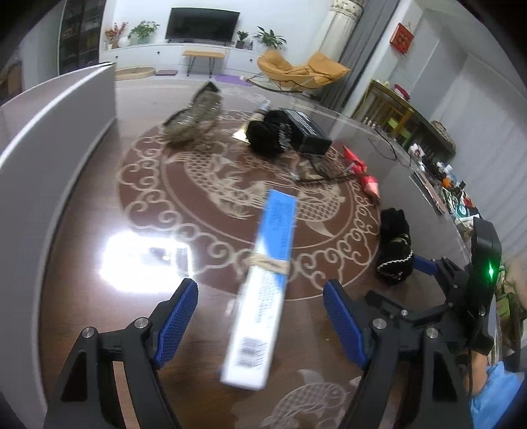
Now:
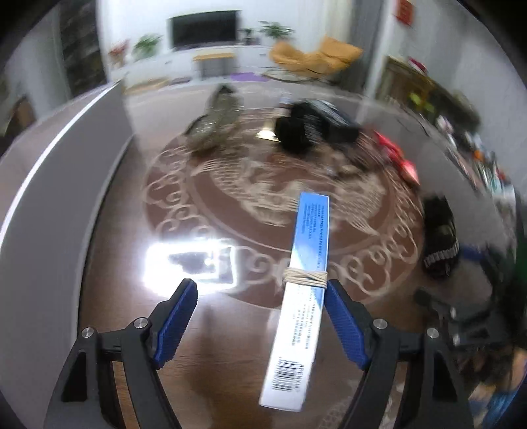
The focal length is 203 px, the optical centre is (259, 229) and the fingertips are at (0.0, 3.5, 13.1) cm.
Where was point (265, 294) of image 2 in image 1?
[223, 279]
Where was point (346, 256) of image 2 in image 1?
[301, 253]
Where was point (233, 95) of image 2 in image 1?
[216, 94]
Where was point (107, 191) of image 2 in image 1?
[83, 168]
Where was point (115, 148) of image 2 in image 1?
[98, 127]
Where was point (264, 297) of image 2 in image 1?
[222, 281]
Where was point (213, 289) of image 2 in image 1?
[174, 270]
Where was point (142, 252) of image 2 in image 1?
[110, 230]
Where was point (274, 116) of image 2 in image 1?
[250, 120]
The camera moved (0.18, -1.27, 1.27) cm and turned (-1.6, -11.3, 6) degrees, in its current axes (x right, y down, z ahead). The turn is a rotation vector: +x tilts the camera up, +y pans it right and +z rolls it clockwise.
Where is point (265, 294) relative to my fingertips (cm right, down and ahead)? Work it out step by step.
Match in image 1: (223, 279)
Lens distortion: small
Without the rotation = (223, 279) rotated by (1.6, 11.3, -6) degrees = (268, 274)
Shift in y = 274 - 294 = -20 px
Pixels from centre = 274 - 229 = 45 px
Depth = (focal length × move down - pixels from centre × move ahead) / shift = (203 × (-1.27) - 45 × 1.27) / (-20) = (-257.81 - 57.15) / (-20) = -314.96 / (-20) = 15.7 cm
Right of the camera ≈ 0.6 cm
Down from the camera ≈ 5.3 cm
Offset = (right, down, depth) - fingertips = (0.6, 5.3, 15.7) - (0.0, 3.5, 13.1) = (0.6, 1.8, 2.6) cm
Between the fingers? no
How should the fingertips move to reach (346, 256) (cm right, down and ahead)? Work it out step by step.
Match in image 1: (301, 253)
Lens distortion: too large to triangulate
Depth ≈ 17.1 cm
Right of the camera ≈ 7.9 cm
Down from the camera ≈ 2.5 cm
Offset = (right, down, depth) - fingertips = (7.9, 2.5, 17.1) - (0.0, 3.5, 13.1) = (7.9, -1.0, 4.0) cm
Between the fingers? no
